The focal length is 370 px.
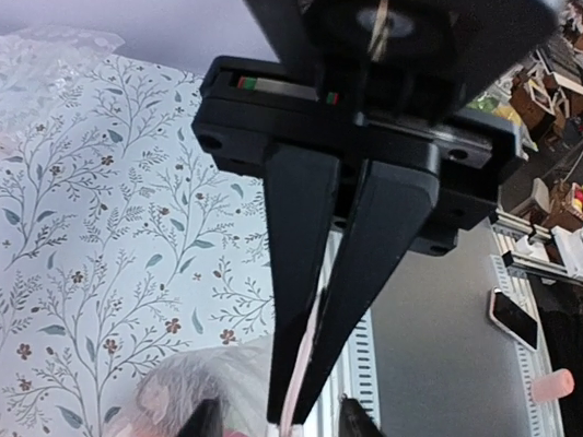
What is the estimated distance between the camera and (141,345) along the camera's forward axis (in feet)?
1.176

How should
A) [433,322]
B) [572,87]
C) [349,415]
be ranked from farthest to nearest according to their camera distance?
[572,87], [433,322], [349,415]

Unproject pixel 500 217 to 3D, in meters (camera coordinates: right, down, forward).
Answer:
(0.471, -0.003, 0.752)

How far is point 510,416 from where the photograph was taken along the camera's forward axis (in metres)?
0.484

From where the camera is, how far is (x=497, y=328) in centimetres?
58.4

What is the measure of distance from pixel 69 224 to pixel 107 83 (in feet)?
0.947

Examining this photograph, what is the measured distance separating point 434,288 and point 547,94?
387.1cm

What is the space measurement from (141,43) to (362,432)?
765 millimetres

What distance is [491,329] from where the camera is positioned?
22.75 inches

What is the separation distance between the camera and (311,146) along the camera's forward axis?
0.313 feet

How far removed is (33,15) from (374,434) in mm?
867

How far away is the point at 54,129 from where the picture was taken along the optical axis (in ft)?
1.516

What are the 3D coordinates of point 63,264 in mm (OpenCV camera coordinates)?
(-259, 52, 369)

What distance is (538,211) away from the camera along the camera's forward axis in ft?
4.039

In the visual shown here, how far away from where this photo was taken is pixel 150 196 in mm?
468

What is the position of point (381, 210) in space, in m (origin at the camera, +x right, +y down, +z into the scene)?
(0.022, -0.002, 0.090)

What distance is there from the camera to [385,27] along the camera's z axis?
0.047m

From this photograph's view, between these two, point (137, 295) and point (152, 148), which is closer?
point (137, 295)

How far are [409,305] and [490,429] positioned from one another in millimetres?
247

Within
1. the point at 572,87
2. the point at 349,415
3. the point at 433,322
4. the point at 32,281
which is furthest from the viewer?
the point at 572,87

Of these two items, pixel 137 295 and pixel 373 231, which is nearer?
pixel 373 231

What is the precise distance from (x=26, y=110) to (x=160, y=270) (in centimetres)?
34.4
